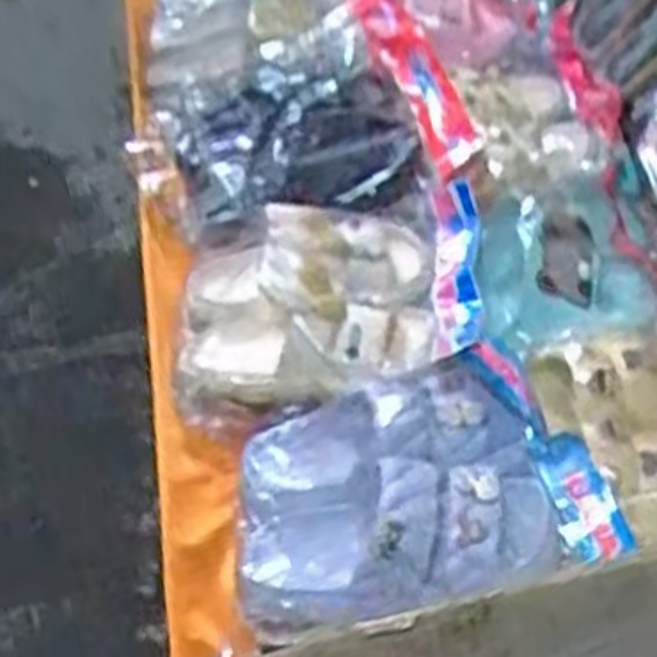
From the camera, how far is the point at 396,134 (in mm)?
1170

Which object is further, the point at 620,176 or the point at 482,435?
the point at 620,176

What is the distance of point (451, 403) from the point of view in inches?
35.08

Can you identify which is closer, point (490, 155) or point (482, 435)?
point (482, 435)

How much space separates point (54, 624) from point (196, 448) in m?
0.874

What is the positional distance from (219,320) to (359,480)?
0.806 feet

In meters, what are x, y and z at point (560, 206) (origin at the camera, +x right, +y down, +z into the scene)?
(0.215, -0.113, 1.058)

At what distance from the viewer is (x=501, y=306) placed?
1009 millimetres

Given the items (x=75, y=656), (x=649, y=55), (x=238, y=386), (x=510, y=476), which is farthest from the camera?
(x=75, y=656)

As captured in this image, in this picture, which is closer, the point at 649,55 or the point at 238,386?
the point at 238,386

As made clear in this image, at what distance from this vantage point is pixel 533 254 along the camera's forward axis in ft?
3.292

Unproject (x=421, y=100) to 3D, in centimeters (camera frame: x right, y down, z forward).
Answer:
(9.3, -22.6, 115.1)

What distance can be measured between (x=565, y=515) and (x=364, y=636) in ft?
1.204

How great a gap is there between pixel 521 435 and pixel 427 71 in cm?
43.7

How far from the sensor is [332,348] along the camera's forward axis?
97.6 cm

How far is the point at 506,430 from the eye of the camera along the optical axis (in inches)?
34.82

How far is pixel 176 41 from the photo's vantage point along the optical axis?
54.61 inches

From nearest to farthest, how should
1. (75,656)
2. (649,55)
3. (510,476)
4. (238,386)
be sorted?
(510,476), (238,386), (649,55), (75,656)

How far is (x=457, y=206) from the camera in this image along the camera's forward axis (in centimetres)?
110.6

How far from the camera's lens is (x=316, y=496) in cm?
90.0

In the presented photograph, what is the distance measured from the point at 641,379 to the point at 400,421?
193mm

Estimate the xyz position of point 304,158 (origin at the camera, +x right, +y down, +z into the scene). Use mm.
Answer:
(-23, -167, 1156)

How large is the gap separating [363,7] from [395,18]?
0.041 meters
